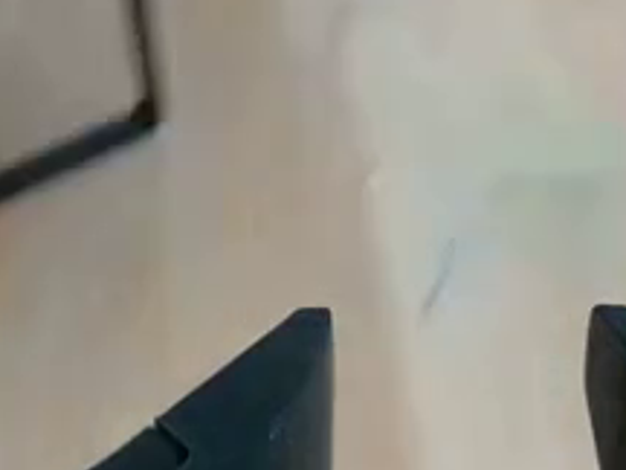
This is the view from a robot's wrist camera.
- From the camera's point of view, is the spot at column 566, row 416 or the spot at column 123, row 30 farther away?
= spot at column 123, row 30
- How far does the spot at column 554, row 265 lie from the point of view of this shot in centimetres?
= 32.5
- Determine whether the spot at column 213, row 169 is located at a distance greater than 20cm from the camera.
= Yes.
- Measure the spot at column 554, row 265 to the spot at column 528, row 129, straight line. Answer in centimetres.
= 7.1
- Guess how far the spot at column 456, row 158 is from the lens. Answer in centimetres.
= 35.9
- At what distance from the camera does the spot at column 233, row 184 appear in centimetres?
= 34.8
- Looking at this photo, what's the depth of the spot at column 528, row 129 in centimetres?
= 37.2
